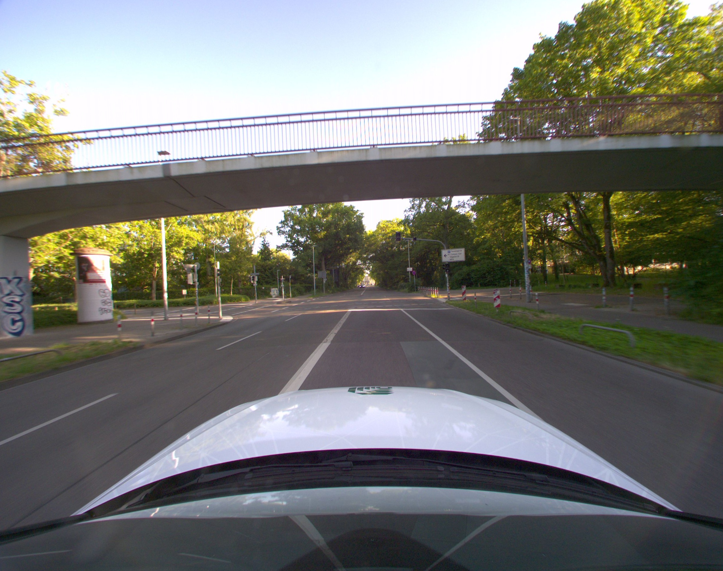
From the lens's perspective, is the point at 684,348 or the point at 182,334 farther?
the point at 182,334

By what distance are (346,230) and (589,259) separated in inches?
1445

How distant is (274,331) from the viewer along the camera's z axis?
9.91 metres

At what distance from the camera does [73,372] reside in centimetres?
626

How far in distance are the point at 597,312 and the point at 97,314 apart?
24149 millimetres

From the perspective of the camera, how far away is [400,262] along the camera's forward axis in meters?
57.1

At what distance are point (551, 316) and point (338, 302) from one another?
1791cm

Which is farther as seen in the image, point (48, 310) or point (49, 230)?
point (48, 310)

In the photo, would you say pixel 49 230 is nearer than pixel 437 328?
No

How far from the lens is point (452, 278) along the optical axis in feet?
147

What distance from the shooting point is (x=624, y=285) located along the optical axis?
1937cm

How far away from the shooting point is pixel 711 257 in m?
8.35

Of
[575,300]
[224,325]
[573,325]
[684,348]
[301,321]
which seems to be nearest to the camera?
[684,348]

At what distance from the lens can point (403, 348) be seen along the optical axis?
6.36m

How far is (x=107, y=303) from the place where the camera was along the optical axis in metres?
15.2

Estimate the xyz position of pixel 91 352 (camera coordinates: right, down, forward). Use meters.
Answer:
(-7.48, 1.85, 7.35)

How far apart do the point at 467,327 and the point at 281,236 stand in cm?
5074

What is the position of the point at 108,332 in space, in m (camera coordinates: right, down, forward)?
(-10.45, 1.96, 10.97)

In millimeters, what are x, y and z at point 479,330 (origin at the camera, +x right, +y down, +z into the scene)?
(3600, 1472, 8658)

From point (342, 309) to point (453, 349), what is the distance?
1198 cm

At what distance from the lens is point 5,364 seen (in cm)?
632

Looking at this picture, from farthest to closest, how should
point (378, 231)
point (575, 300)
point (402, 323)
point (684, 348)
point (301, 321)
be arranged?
1. point (378, 231)
2. point (575, 300)
3. point (301, 321)
4. point (402, 323)
5. point (684, 348)

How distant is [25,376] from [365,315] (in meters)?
10.5
